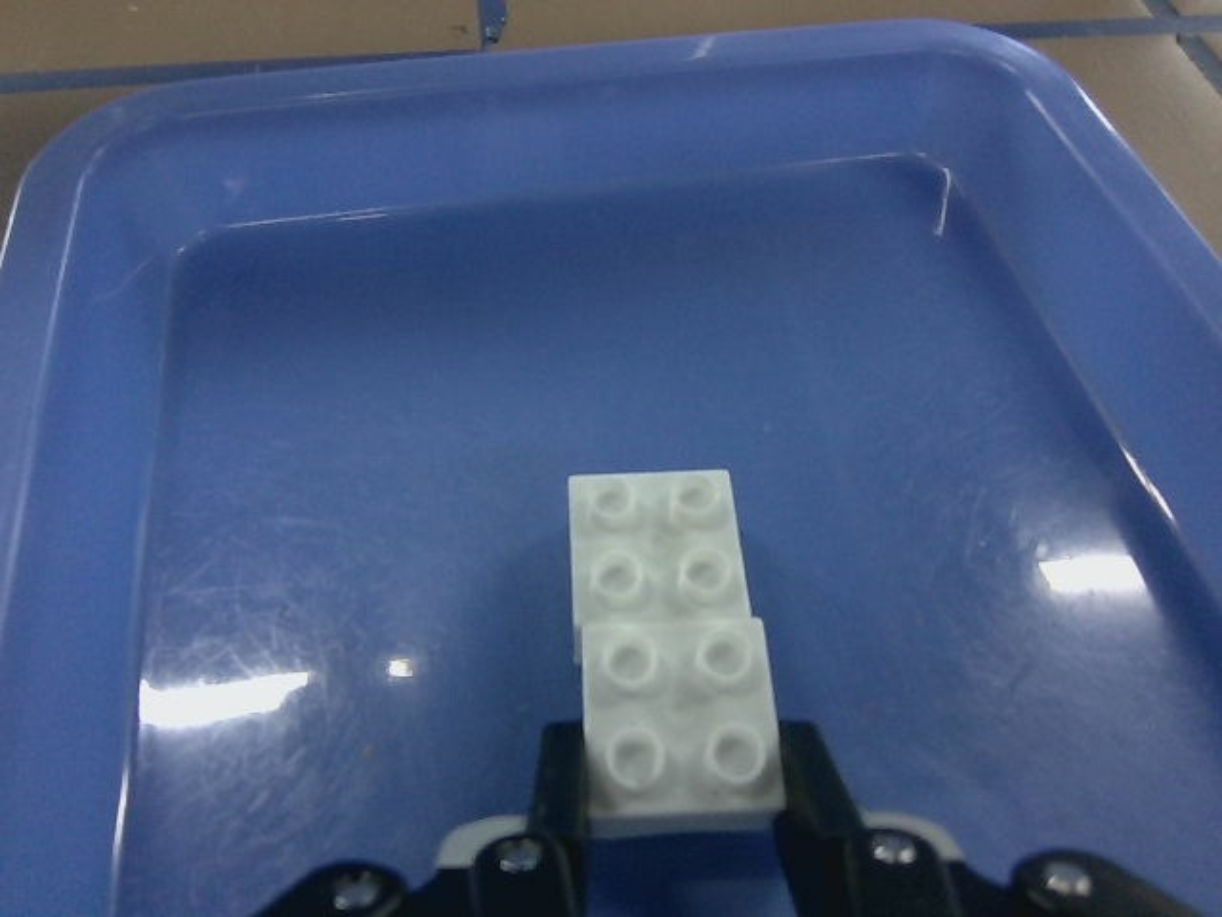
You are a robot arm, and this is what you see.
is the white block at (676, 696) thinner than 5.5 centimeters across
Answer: Yes.
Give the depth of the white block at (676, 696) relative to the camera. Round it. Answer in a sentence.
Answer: The camera depth at the white block at (676, 696) is 14 centimeters.
